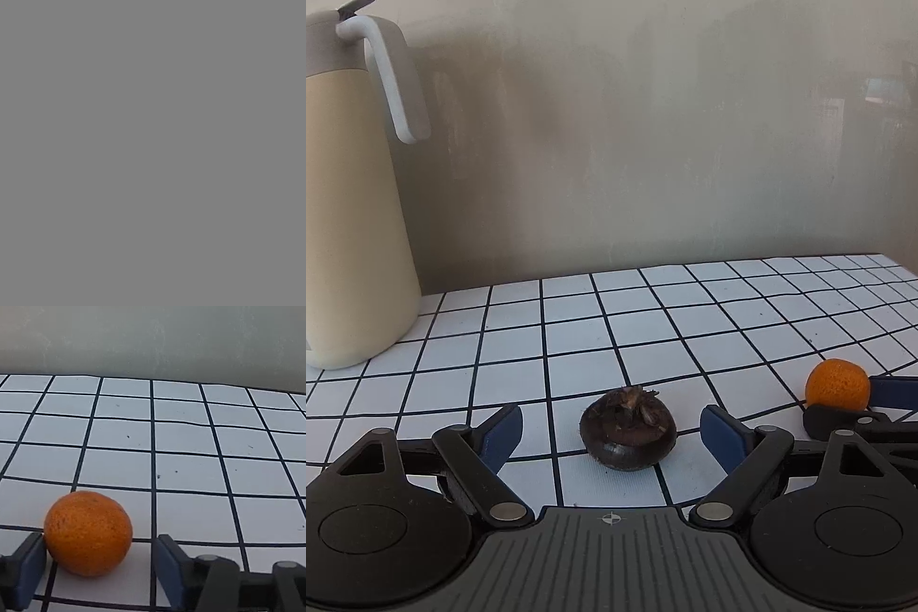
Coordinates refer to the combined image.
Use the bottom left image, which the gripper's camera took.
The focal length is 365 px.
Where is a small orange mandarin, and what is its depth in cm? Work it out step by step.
Position in the image: (88, 534)
Edge pixels: (47, 513), (126, 555)
Size in the image = sqrt((126 - 47)^2 + (555 - 513)^2) = 89 px
Physical size: about 3.5 cm
Depth = focal length * physical size / size in the image = 365 * 3.5 / 89 = 14.4 cm
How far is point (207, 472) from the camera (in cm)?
23.3
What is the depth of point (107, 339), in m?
0.374
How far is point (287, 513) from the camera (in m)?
0.200
